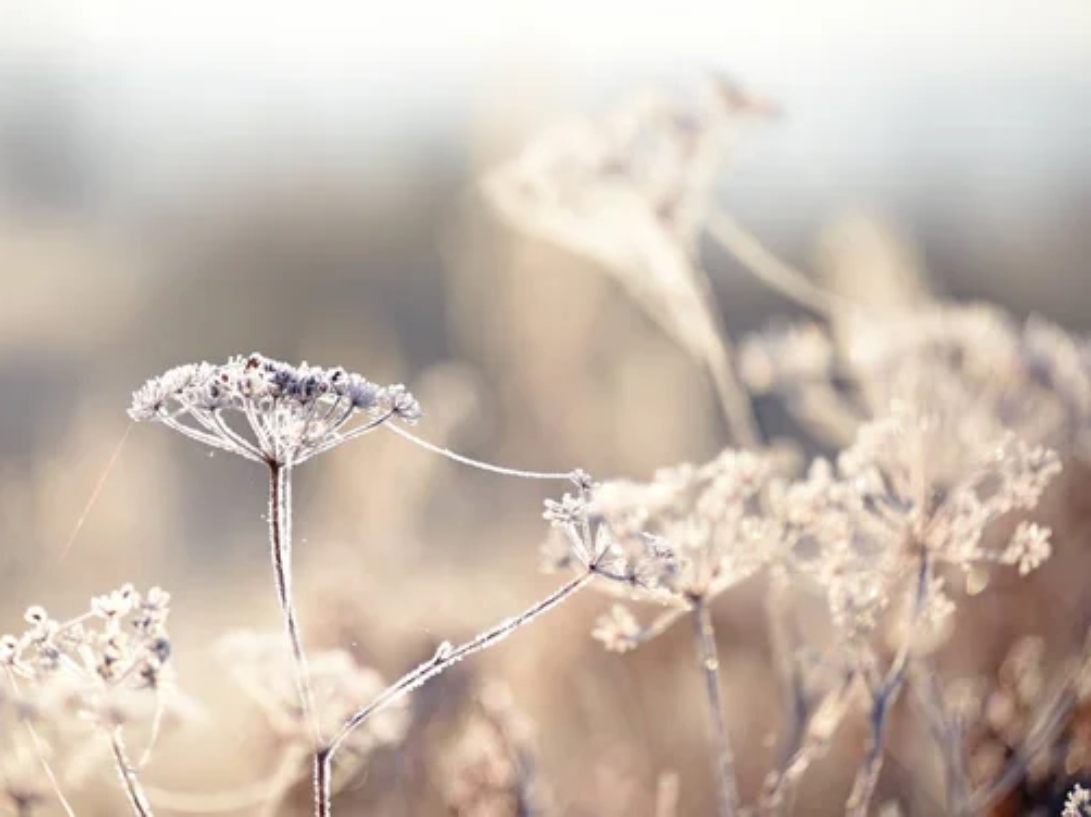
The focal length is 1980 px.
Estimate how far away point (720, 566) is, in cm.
47.3
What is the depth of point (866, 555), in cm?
50.0
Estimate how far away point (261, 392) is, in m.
0.414
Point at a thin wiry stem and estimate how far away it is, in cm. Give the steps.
Position in the image: (287, 589)
Edges: (272, 463), (314, 748)
Apparent size = sqrt((314 - 272)^2 + (748 - 463)^2) = 288 px
Real size ≈ 6.0 cm
Distance = focal length * real size / apparent size = 1980 * 6.0 / 288 = 41.2 cm
